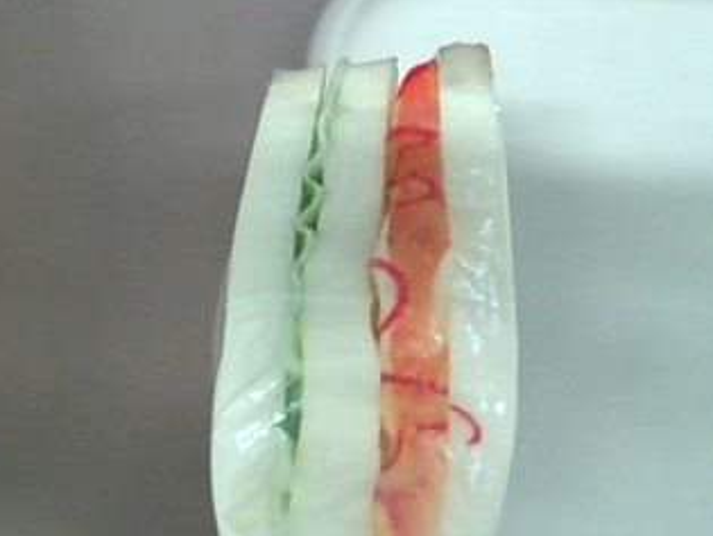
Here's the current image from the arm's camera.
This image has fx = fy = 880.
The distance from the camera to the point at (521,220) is 0.276 meters.
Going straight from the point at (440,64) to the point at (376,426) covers 0.072 meters.
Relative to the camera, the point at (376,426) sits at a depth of 0.124 meters.
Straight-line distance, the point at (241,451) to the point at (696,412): 0.208 meters.
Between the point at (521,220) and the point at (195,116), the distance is 0.106 meters.
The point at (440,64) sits 0.162 meters from the camera.
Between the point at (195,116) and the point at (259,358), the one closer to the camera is the point at (259,358).
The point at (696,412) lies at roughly 0.286 meters from the camera.
